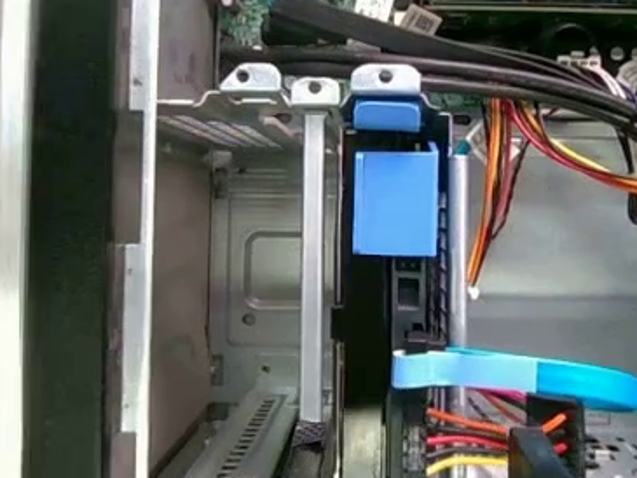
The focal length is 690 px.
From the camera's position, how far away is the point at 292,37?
27.1 centimetres

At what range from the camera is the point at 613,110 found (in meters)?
0.244

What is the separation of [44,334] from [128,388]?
0.023 meters

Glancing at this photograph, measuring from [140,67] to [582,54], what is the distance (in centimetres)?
19.8

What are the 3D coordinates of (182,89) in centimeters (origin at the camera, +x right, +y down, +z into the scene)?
(-5.3, -5.8, 27.1)

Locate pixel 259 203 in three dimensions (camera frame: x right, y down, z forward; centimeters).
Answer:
(-2.8, -1.7, 33.2)

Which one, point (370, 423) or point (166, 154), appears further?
point (166, 154)

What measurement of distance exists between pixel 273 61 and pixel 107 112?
0.117m

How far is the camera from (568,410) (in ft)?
0.598

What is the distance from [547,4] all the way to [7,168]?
10.58 inches

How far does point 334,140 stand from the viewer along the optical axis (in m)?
0.186

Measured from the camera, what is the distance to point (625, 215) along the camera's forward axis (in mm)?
321

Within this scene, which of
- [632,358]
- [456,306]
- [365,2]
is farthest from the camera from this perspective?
[632,358]

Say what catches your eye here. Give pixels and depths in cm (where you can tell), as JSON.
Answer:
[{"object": "metal drive cage", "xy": [260, 86], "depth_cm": 17.4}, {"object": "disk", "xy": [397, 203], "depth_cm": 17.3}, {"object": "blue flat cable", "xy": [520, 374]}]

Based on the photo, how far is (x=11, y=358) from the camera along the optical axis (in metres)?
0.353

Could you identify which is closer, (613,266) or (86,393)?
(86,393)

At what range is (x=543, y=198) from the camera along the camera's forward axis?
0.324 metres

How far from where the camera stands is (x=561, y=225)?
324 millimetres
